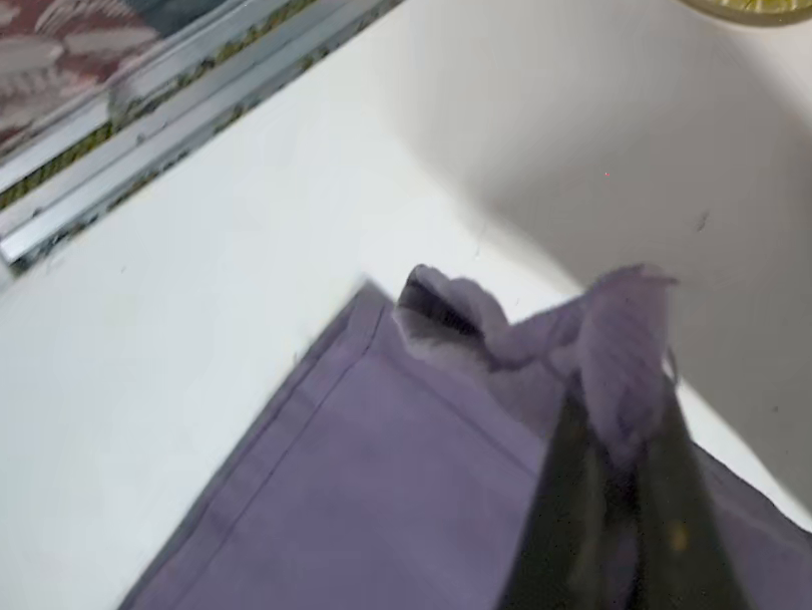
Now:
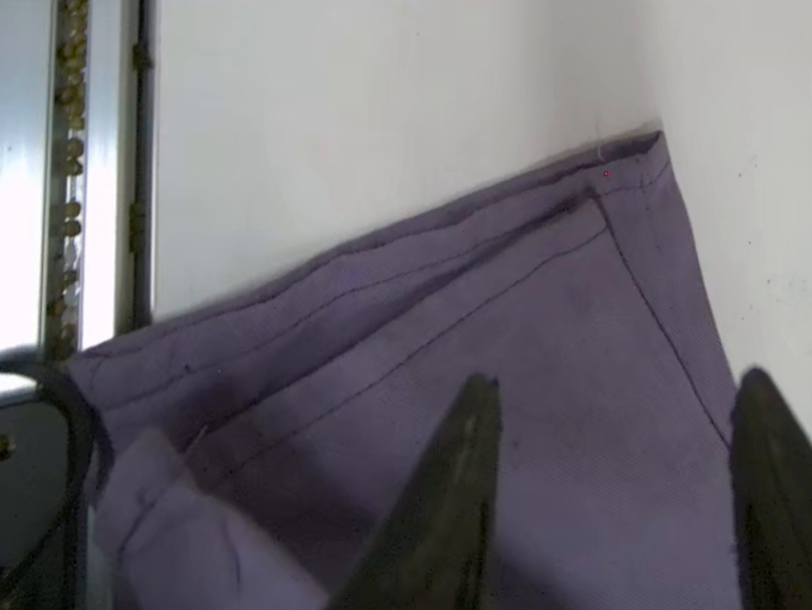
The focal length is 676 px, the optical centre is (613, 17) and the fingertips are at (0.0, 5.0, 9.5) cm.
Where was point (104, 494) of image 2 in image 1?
out of view
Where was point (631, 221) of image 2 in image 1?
[367, 390]
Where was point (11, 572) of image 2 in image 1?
out of view
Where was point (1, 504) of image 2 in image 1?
out of view
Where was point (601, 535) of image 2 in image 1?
out of view
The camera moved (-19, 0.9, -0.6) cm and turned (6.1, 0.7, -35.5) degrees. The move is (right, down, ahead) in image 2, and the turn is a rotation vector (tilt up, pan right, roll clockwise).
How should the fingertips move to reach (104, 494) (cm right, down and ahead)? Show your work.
In image 1: out of view, so can't triangulate
Depth by eye ≈ 18.8 cm
Right of the camera ≈ -14.2 cm
Down from the camera ≈ 12.5 cm
Offset = (right, down, depth) - fingertips = (-14.2, 12.5, 18.8) - (0.0, 5.0, 9.5) = (-14.2, 7.5, 9.3) cm
Would the fingertips close on that exact spot? no
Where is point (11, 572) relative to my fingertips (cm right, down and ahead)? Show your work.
In image 1: out of view, so can't triangulate
Depth by eye ≈ 17.8 cm
Right of the camera ≈ -15.9 cm
Down from the camera ≈ 13.8 cm
Offset = (right, down, depth) - fingertips = (-15.9, 13.8, 17.8) - (0.0, 5.0, 9.5) = (-15.9, 8.8, 8.3) cm
Would the fingertips close on that exact spot? no
